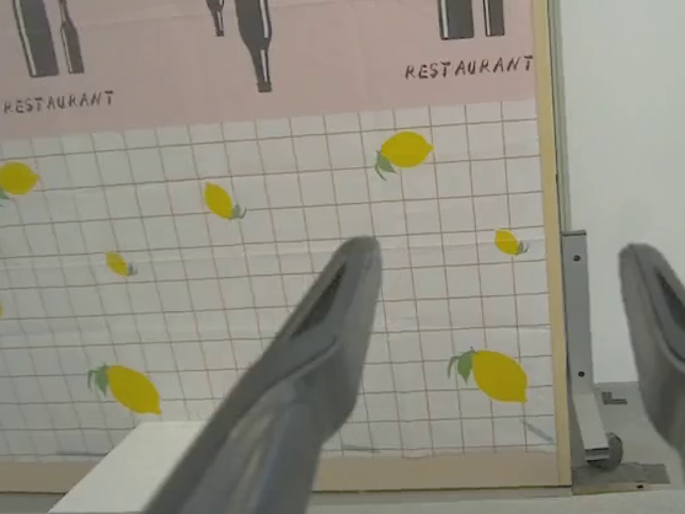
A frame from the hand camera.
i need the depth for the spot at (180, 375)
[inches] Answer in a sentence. From the viewpoint of this photo, the spot at (180, 375) is 41.4 in away.
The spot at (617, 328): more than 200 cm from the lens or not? No
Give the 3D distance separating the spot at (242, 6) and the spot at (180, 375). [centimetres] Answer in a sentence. Going straight from the spot at (242, 6) to the spot at (180, 375) covers 57.3 cm.
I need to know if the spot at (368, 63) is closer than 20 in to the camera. No
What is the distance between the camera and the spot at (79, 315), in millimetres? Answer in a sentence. The range from the camera to the spot at (79, 315) is 1066 mm.
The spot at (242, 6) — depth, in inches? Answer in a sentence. From the lens, the spot at (242, 6) is about 33.0 in away.
